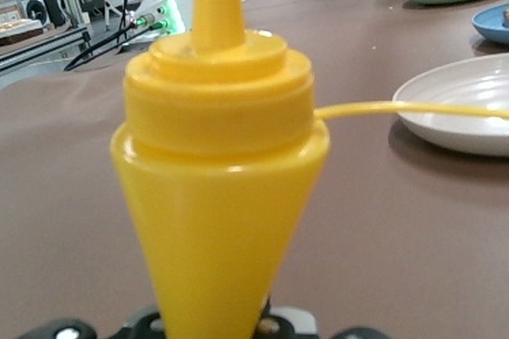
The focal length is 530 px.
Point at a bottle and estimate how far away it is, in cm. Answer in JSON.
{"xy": [222, 131], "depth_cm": 9.1}
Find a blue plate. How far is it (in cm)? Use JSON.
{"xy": [491, 29], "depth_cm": 61.6}
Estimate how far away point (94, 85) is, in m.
0.879
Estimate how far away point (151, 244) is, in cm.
10.0
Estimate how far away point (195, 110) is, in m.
0.091
